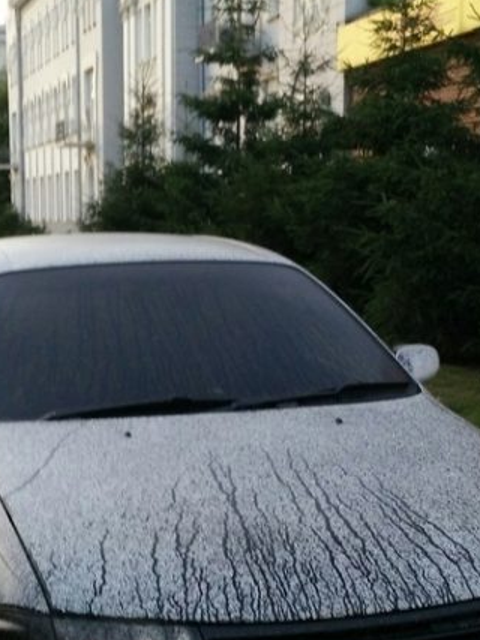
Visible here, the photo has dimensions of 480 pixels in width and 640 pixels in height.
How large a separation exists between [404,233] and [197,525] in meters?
8.96

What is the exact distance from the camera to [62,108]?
186 feet

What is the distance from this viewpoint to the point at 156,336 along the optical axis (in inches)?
172

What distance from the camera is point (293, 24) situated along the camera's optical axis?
27.1 meters

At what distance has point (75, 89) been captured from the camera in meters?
51.8

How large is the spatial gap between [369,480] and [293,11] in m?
24.9

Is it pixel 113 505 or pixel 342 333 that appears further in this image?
pixel 342 333

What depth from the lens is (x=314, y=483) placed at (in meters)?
3.39

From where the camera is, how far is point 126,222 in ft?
78.6

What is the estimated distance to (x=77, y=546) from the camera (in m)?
2.98

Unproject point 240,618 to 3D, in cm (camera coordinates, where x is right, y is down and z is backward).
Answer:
(0, 68, -275)

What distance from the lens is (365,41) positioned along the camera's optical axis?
2248 cm

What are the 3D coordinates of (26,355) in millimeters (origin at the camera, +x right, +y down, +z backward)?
(-744, 126, -4236)

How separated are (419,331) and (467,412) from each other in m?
2.99

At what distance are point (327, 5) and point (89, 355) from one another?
22.2 metres

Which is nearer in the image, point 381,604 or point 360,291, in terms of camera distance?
point 381,604

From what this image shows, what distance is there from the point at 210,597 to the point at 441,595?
548 mm

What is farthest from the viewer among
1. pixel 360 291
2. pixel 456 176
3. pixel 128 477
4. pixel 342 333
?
pixel 360 291

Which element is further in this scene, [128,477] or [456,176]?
[456,176]

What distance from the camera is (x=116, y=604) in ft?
9.14

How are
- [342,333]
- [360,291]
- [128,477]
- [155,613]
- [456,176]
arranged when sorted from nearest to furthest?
[155,613]
[128,477]
[342,333]
[456,176]
[360,291]

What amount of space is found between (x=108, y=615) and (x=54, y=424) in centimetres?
116

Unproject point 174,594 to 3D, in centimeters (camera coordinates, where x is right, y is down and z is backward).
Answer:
(-15, 64, -280)
